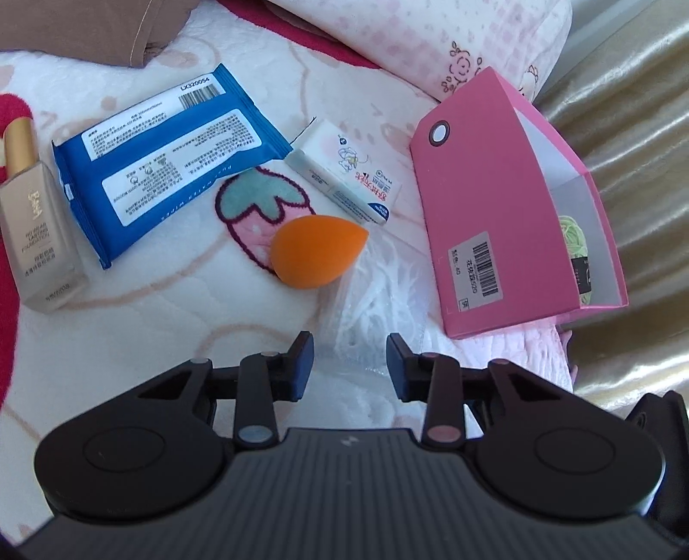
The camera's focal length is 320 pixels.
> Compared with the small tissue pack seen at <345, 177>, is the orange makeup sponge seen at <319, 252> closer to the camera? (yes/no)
Yes.
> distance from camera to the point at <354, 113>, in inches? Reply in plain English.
The point at <354, 113> sits 10.3 inches from the camera.
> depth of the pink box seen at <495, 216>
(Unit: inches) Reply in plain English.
In this image, the depth of the pink box seen at <495, 216> is roughly 8.1 inches.
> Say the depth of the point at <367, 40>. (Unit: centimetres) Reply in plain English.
The camera sees the point at <367, 40> at a depth of 26.6 centimetres.
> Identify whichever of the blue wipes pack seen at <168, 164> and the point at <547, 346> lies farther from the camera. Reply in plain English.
Given the blue wipes pack seen at <168, 164> and the point at <547, 346>, the farther one from the lens is the point at <547, 346>.
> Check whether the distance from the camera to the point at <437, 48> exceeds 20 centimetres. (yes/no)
Yes.
